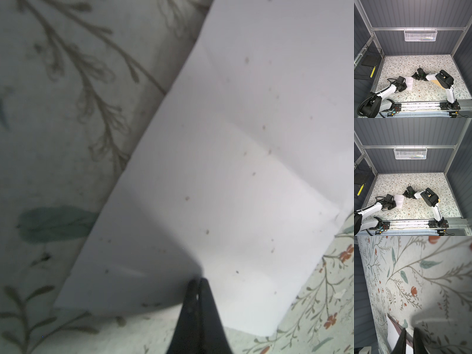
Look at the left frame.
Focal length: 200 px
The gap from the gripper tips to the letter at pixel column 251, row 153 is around 6.5 cm.
